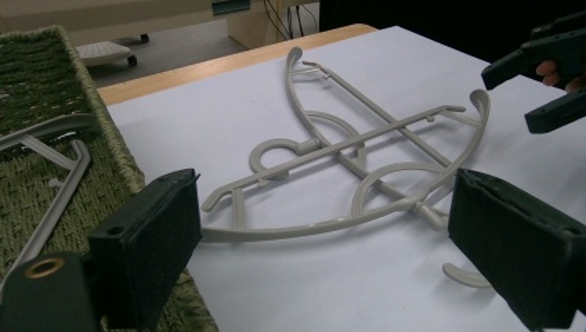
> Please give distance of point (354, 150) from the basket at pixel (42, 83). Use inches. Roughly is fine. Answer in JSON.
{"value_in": 13}
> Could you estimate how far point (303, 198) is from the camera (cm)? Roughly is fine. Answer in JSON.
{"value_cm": 30}
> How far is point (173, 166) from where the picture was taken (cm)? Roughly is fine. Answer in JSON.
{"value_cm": 32}
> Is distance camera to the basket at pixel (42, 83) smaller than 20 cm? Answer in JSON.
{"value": false}
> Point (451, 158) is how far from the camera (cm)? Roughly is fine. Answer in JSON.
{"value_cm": 35}
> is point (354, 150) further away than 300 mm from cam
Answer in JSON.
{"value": true}
